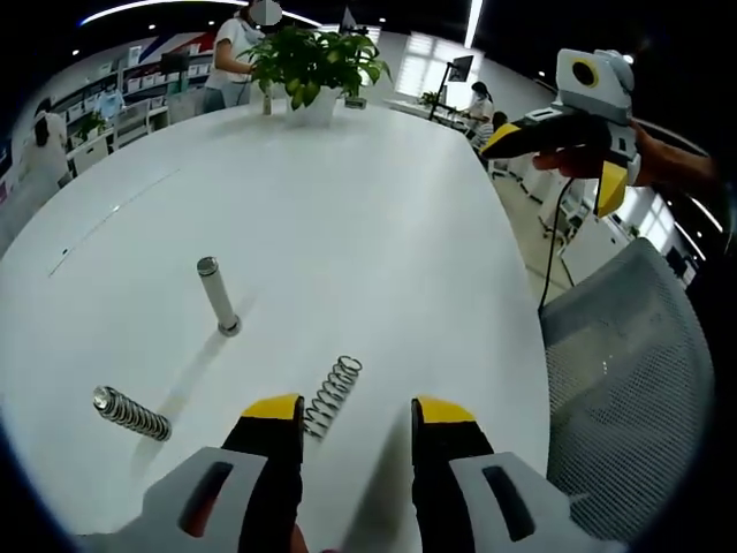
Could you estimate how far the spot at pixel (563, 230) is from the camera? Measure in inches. 92.8 inches
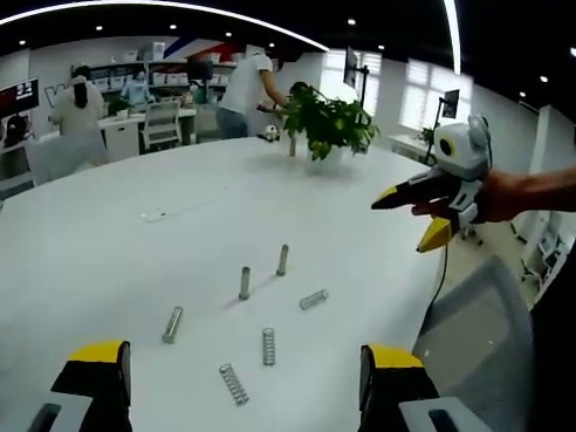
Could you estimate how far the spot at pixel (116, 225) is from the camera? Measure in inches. 18.4 inches
